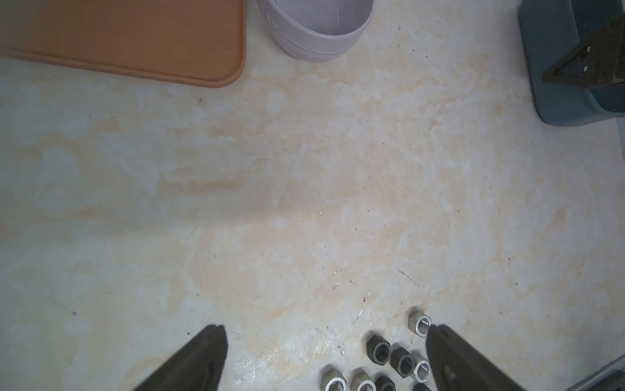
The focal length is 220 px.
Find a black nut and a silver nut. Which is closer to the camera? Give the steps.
Black nut: pixel (378, 346), depth ≈ 23.5 cm
Silver nut: pixel (420, 322), depth ≈ 26.2 cm
Depths: 23.5 < 26.2
Closer to the camera: black nut
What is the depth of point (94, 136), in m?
0.183
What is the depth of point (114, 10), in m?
0.192
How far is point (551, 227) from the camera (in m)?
0.360
